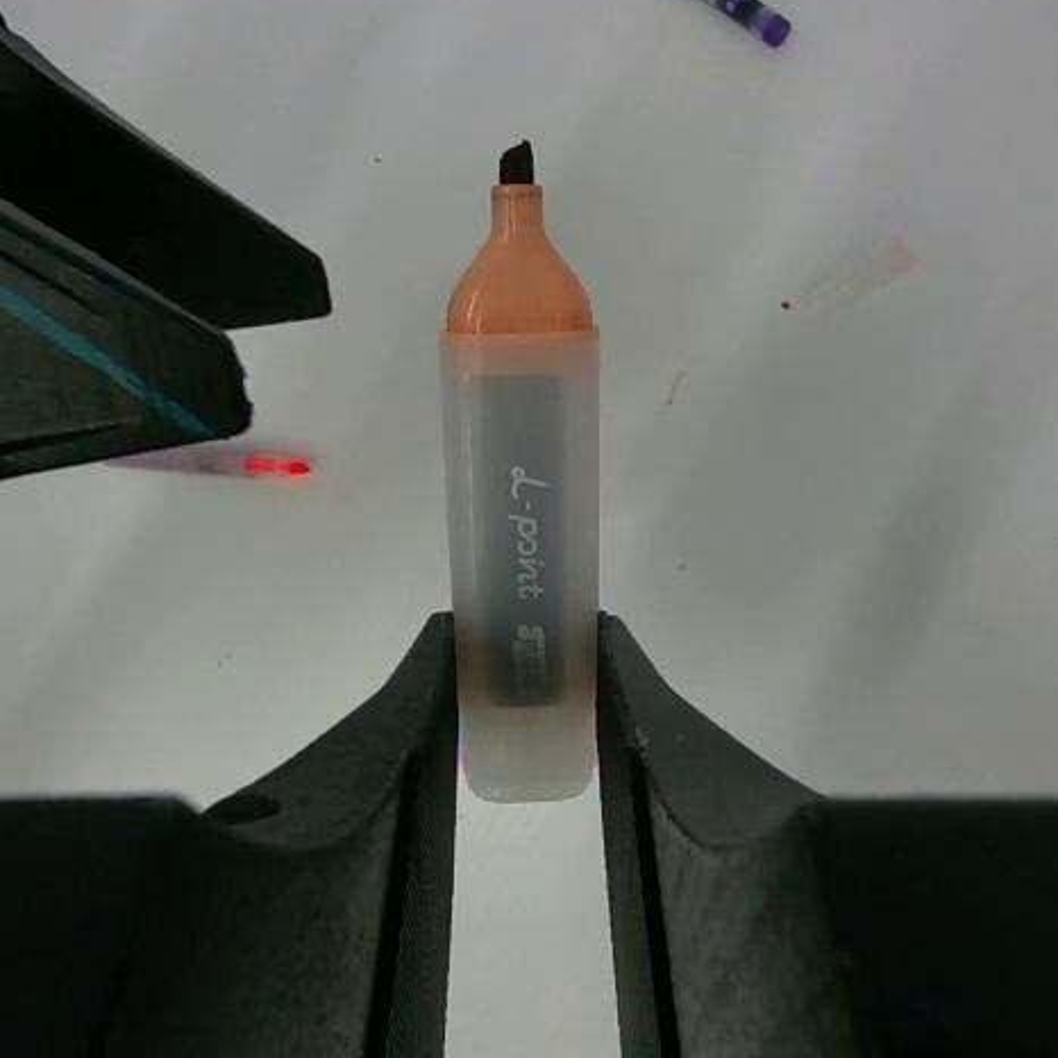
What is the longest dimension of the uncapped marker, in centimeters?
about 10.4 centimetres
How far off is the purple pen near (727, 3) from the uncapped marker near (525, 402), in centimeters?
about 25.9 centimetres
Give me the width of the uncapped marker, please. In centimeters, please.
about 2.3 centimetres
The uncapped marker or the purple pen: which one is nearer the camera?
the uncapped marker
